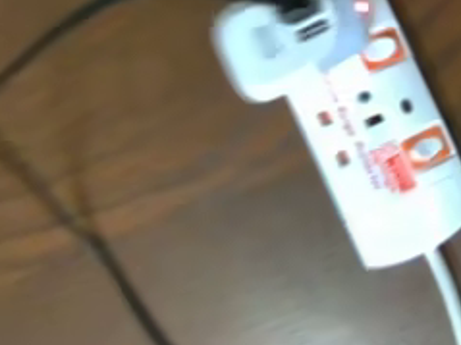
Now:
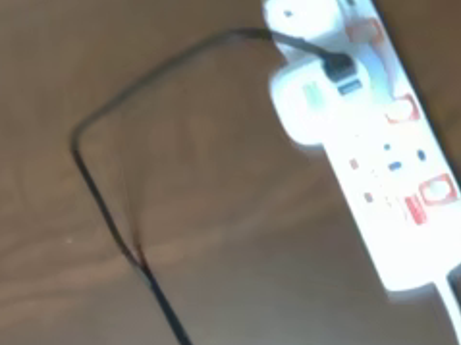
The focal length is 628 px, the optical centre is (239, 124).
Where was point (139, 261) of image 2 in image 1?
[87, 230]
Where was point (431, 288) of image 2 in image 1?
[420, 261]
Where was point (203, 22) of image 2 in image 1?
out of view
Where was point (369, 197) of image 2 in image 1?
[344, 158]
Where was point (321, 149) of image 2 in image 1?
[284, 102]
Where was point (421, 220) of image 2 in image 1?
[407, 185]
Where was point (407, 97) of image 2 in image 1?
[389, 33]
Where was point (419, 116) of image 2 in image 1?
[404, 56]
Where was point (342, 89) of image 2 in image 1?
[303, 33]
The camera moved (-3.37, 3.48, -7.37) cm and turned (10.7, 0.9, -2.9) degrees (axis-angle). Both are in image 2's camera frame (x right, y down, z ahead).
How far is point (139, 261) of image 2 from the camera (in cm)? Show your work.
In image 1: (87, 230)
Lens distortion: small
Without the rotation = (87, 230) rotated by (-10.7, -0.9, 2.9) degrees = (60, 348)
Shift in y = 348 − 261 = 87 px
Pixels from centre = 348 − 124 = 224 px
Depth = (focal length × move down − pixels from centre × move ahead) ÷ shift = (628 × 3.48 − 224 × (-7.37)) ÷ 87 = (2185.44 − (-1650.88)) ÷ 87 = 3836.32 ÷ 87 = 44.1 cm
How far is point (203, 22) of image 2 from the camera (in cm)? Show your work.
In image 1: out of view, so can't triangulate
Estimated depth ≈ 45.6 cm
